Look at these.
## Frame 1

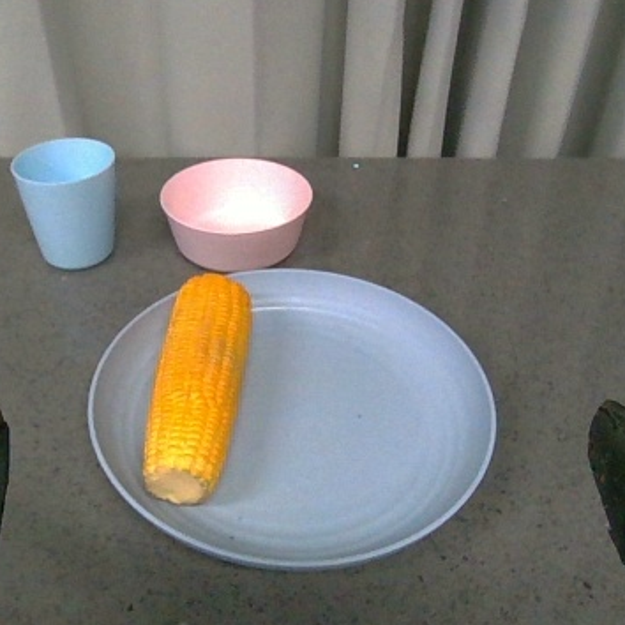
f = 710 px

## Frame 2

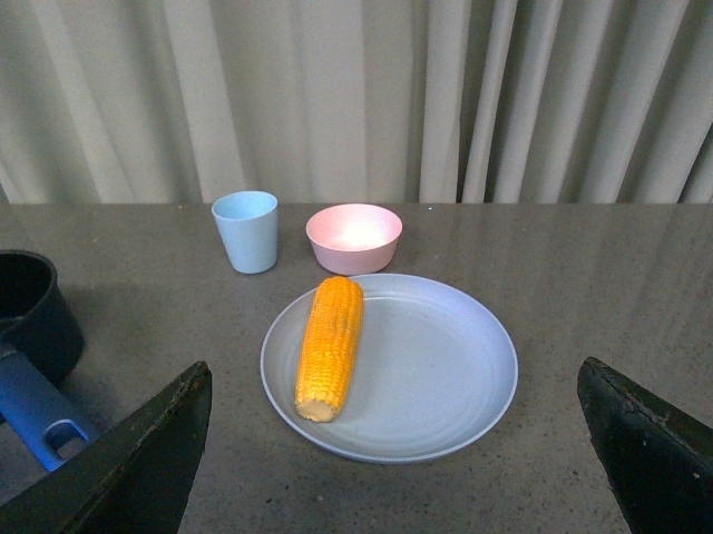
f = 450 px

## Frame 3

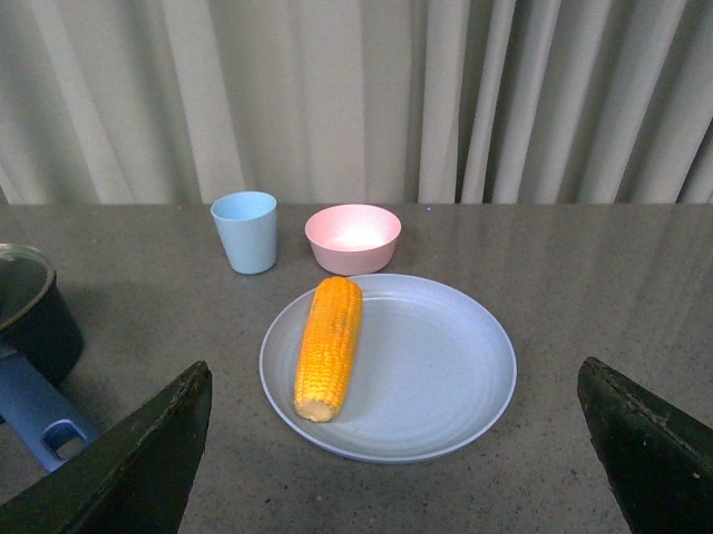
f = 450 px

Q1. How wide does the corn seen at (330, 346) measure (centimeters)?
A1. Somewhere near 4.8cm.

